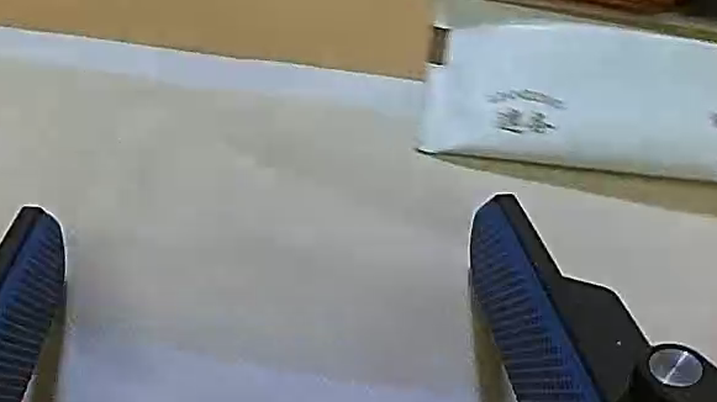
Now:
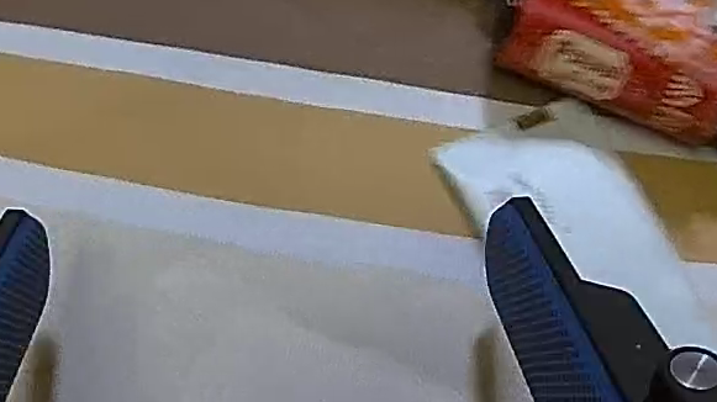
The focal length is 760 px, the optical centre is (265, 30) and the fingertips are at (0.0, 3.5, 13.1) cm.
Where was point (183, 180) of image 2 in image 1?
[153, 33]
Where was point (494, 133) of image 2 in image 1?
out of view
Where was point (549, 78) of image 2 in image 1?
out of view
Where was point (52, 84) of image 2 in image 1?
out of view
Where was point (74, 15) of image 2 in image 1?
out of view
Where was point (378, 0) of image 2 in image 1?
out of view
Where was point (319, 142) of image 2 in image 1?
[281, 0]
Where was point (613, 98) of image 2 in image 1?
out of view
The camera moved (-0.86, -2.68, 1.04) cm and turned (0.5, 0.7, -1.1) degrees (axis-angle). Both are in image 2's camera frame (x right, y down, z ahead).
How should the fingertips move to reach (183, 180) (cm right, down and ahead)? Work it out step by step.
In image 1: (153, 33)
Lens distortion: small
With the camera's turn undone = (153, 33) rotated by (-0.5, -0.7, 1.1) degrees = (143, 37)
Parallax in y = 37 - 180 = -143 px
Pixels from centre = 37 - 30 = 7 px
Depth = (focal length * move down - pixels from centre * move ahead) / parallax = (760 * (-2.68) - 7 * 1.04) / (-143) = (-2036.8 - 7.28) / (-143) = -2044.08 / (-143) = 14.3 cm
Right of the camera = (x - centre x) * depth / focal length = (183 - 265) * 14.3 / 760 = -1.5 cm
Down from the camera = (y - centre y) * depth / focal length = (180 - 30) * 14.3 / 760 = 2.8 cm
Offset = (right, down, depth) - fingertips = (-1.5, 2.8, 14.3) - (0.0, 3.5, 13.1) = (-1.5, -0.7, 1.2) cm
Between the fingers? maybe
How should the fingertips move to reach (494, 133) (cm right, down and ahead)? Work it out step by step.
In image 1: out of view, so can't triangulate
Depth ~ 14.7 cm
Right of the camera ~ 4.6 cm
Down from the camera ~ 2.1 cm
Offset = (right, down, depth) - fingertips = (4.6, 2.1, 14.7) - (0.0, 3.5, 13.1) = (4.6, -1.4, 1.6) cm
Between the fingers? no
